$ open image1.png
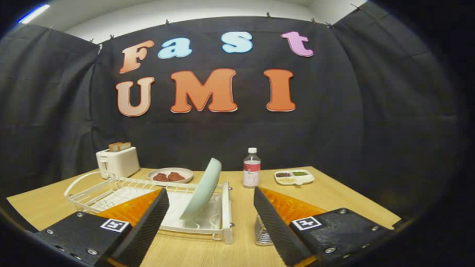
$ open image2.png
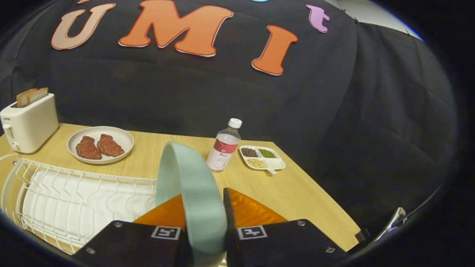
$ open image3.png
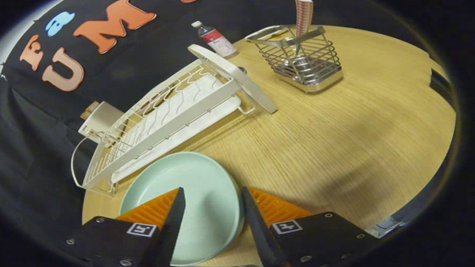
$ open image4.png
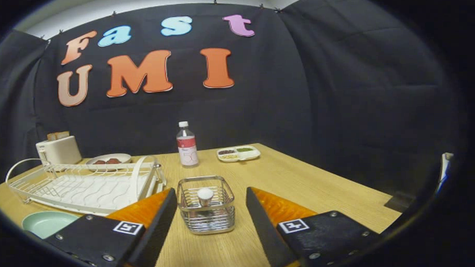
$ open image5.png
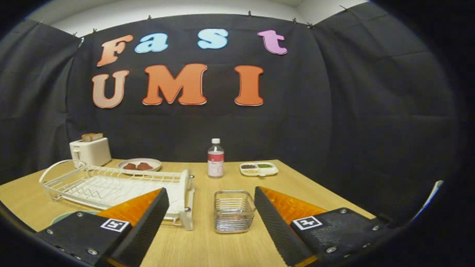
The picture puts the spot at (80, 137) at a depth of 711 millimetres.
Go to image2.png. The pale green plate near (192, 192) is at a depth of 95 millimetres.
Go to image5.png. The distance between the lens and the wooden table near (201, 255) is 207 millimetres.
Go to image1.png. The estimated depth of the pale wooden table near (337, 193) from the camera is 482 millimetres.
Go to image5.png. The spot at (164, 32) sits 779 millimetres from the camera.
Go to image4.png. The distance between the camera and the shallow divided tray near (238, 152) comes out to 639 millimetres.
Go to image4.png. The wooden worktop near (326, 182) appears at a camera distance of 361 millimetres.
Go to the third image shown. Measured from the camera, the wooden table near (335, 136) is 152 millimetres away.
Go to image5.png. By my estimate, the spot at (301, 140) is 900 millimetres from the camera.
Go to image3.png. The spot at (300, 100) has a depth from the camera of 208 millimetres.
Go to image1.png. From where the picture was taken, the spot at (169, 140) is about 831 millimetres away.
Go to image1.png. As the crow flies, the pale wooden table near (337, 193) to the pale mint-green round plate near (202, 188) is 474 millimetres.
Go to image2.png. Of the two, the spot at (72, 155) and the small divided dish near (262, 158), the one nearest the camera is the spot at (72, 155).
